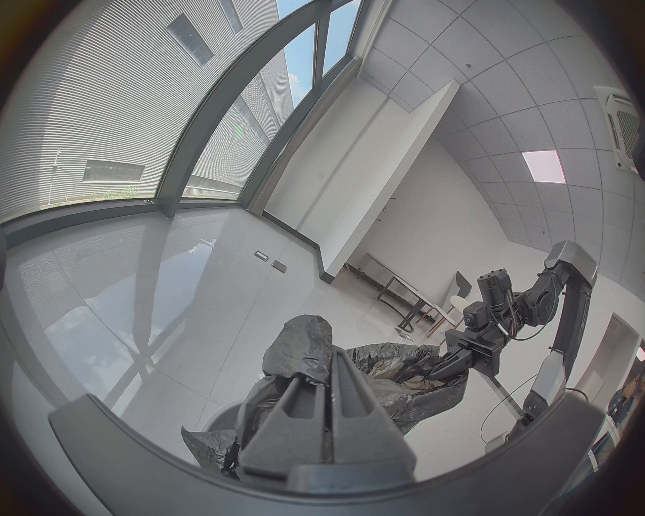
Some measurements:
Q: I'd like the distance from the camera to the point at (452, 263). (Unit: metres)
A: 3.083 metres
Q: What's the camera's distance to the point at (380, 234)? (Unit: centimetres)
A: 282.7 centimetres
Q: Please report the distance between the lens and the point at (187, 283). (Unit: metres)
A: 0.624 metres
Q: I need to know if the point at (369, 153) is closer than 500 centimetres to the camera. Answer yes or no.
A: yes
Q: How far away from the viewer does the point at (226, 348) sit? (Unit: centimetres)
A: 50.7 centimetres
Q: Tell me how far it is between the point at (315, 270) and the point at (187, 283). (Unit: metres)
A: 1.382 metres
